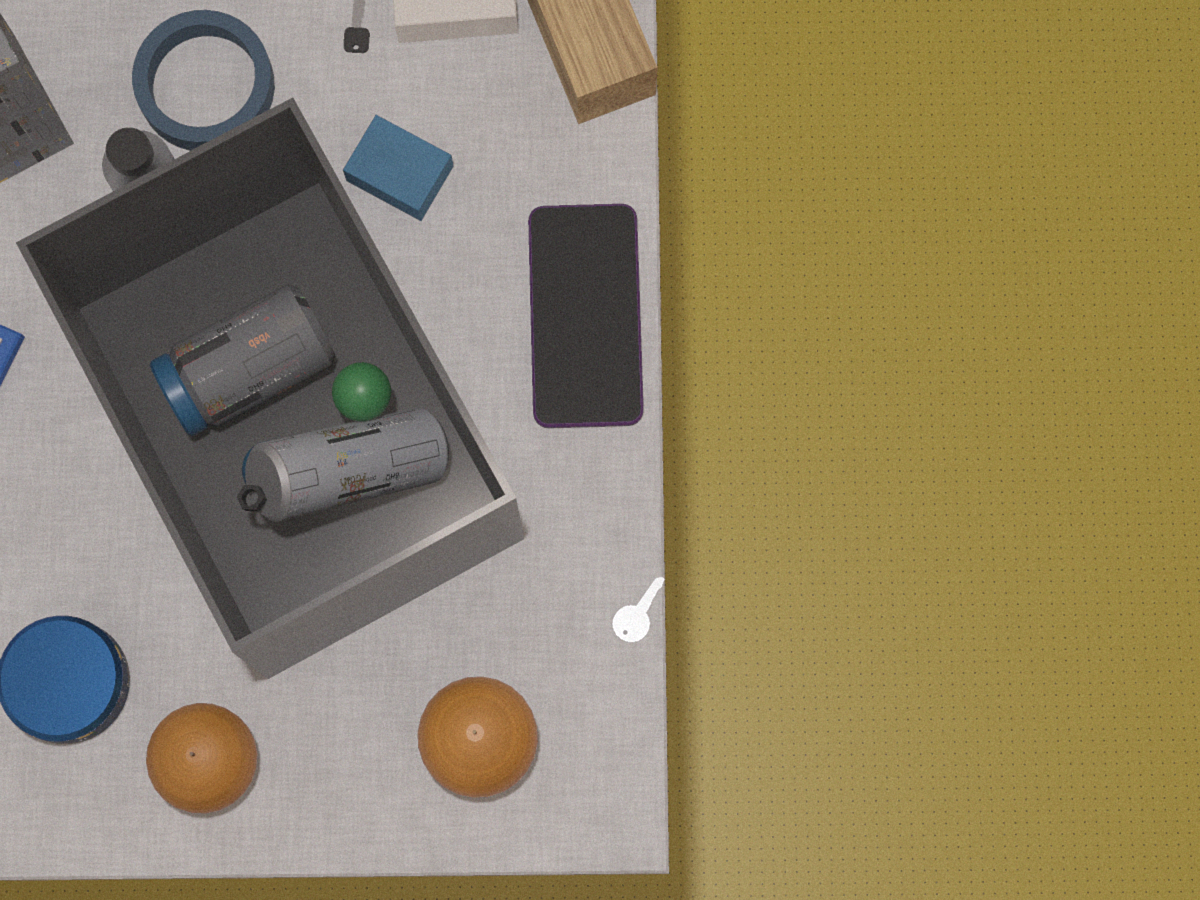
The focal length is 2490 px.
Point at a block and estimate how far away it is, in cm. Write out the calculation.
Pixel: (398, 167)
Edge pixels: (357, 145), (439, 190)
Size in pixels = √((439 - 357)² + (190 - 145)²) = 94 px
Physical size ≈ 6.6 cm
Distance = focal length × physical size / size in pixels = 2490 × 6.6 / 94 = 174.8 cm
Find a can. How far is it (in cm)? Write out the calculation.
Pixel: (347, 463)
Edge pixels: (258, 484), (446, 438)
Size in pixels = √((446 - 258)² + (484 - 438)²) = 194 px
Physical size ≈ 13.6 cm
Distance = focal length × physical size / size in pixels = 2490 × 13.6 / 194 = 174.6 cm
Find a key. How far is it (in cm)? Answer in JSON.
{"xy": [636, 616], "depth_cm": 170.8}
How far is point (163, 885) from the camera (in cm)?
248.2
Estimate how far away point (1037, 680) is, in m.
2.520
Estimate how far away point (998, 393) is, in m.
2.576
